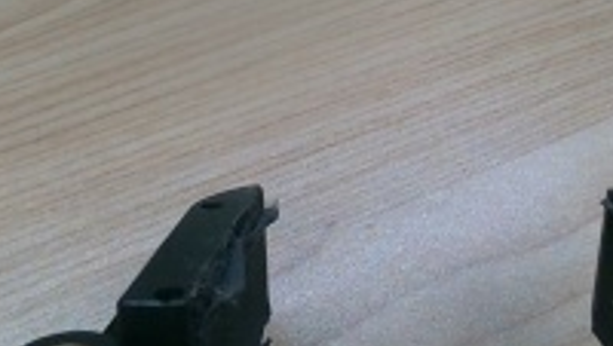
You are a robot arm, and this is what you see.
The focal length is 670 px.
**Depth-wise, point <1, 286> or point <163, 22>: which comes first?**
point <1, 286>

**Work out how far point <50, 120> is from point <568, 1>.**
12.2 cm

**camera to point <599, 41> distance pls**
15.3 cm

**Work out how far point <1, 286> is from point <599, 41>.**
13.6 cm

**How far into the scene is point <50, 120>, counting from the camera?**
14.0 cm

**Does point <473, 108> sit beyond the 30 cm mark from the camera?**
no

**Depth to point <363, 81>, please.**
14.6 cm

